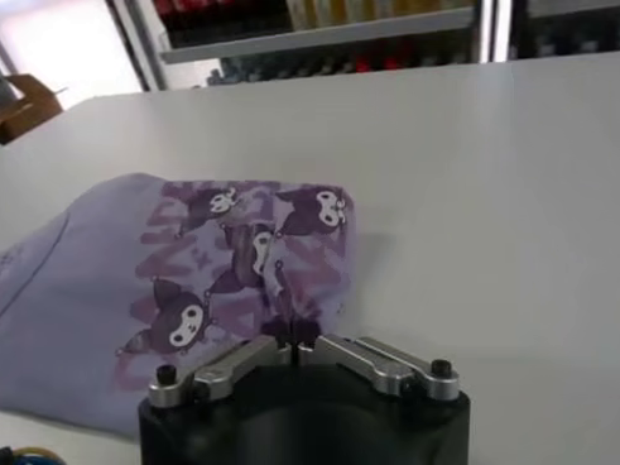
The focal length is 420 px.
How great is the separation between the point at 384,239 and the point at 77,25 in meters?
2.459

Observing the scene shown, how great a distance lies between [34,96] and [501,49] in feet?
8.727

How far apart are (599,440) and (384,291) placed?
119mm

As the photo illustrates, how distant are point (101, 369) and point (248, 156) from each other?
0.878 ft

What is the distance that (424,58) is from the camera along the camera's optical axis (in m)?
1.136

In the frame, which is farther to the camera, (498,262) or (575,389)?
(498,262)

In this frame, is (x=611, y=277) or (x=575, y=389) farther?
(x=611, y=277)

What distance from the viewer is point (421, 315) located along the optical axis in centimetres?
23.7

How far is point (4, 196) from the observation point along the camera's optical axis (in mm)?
499

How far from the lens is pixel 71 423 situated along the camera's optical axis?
221 millimetres

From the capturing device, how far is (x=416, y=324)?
23.3 centimetres

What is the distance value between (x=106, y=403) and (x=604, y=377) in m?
0.251

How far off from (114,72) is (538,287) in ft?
8.136

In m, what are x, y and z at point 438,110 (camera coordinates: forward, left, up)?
(0.421, -0.125, 0.119)

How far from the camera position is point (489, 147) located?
353 millimetres

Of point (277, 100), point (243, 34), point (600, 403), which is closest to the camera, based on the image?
point (600, 403)

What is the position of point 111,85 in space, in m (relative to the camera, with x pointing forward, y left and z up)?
(2.276, 1.115, 0.826)

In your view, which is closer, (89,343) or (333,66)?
(89,343)

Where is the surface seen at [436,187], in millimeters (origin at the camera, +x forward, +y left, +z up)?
(326, -95, 34)

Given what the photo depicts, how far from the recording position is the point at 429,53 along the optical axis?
3.763 feet

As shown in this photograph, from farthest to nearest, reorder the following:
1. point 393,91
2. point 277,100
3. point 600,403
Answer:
point 277,100 > point 393,91 > point 600,403

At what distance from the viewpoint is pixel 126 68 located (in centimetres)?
216.4

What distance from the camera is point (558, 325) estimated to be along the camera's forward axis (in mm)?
217
